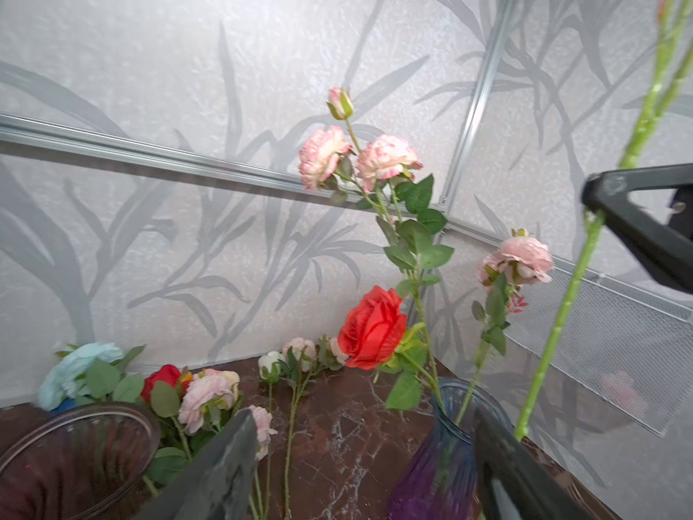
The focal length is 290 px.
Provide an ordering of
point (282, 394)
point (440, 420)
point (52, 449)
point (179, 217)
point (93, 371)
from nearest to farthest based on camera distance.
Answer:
point (52, 449) → point (440, 420) → point (93, 371) → point (179, 217) → point (282, 394)

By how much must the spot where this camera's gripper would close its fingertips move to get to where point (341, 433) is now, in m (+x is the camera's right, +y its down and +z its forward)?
(-0.014, 0.253, 0.455)

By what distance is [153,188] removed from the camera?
1.655ft

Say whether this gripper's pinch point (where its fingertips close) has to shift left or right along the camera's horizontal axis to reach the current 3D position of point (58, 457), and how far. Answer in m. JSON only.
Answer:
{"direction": "left", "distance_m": 0.237}

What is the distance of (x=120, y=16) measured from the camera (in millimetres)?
415

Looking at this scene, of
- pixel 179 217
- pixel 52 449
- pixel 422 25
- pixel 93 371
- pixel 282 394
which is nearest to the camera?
pixel 52 449

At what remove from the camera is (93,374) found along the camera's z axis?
0.426 m

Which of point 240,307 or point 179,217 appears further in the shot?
point 240,307

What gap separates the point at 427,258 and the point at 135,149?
441 millimetres

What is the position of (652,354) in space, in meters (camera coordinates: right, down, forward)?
(0.551, 0.159, 0.490)

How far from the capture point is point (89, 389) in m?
0.430

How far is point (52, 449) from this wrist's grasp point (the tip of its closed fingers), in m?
0.297

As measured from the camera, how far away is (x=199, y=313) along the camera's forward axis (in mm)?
620

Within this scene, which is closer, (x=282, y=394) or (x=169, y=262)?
(x=169, y=262)

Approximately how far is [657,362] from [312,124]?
764mm

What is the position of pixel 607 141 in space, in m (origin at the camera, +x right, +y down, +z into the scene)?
(0.544, -0.230, 0.574)

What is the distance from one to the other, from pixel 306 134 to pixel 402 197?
336 millimetres

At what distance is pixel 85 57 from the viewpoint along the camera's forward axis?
0.412m

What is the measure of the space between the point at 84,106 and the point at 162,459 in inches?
18.16

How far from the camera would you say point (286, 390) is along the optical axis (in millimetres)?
614

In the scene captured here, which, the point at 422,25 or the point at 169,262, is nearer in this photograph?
the point at 169,262

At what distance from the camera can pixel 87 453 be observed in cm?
26.2

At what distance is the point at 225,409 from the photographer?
46.7 centimetres

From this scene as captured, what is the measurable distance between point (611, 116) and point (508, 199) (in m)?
0.247

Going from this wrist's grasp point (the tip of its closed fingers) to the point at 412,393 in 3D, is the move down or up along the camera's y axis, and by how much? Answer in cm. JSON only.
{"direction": "down", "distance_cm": 8.3}

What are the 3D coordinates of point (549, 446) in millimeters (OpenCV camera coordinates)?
(474, 406, 650)

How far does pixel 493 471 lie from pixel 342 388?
621 mm
